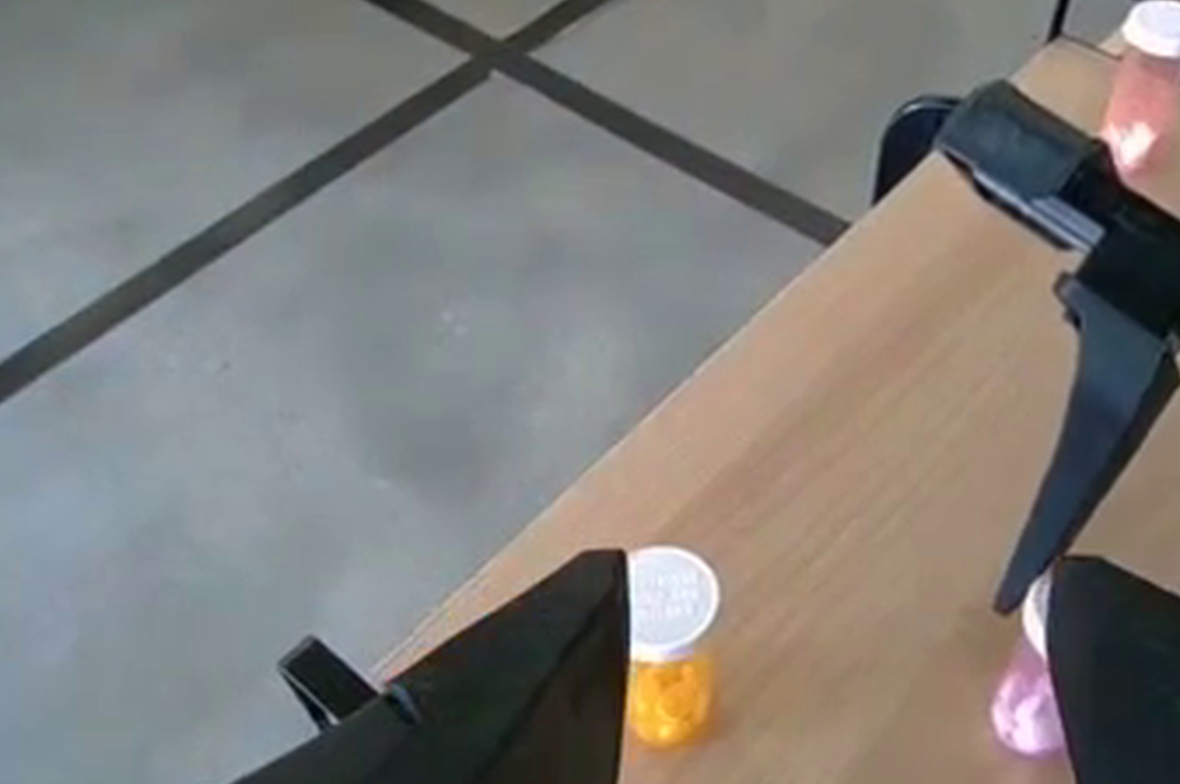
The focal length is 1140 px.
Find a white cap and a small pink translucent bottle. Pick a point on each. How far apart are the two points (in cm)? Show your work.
White cap: pixel (667, 575), depth ≈ 25.5 cm
Small pink translucent bottle: pixel (1164, 29), depth ≈ 40.4 cm
Gap in the image plane ≈ 24.0 cm
Depth gap = 40.4 − 25.5 = 14.9 cm
Total distance = √(gap in the image plane² + depth gap²) = √(24.0² + 14.9²) = 28.2 cm
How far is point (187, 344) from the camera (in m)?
1.678
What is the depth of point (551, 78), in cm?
210.4
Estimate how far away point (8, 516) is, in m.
1.489
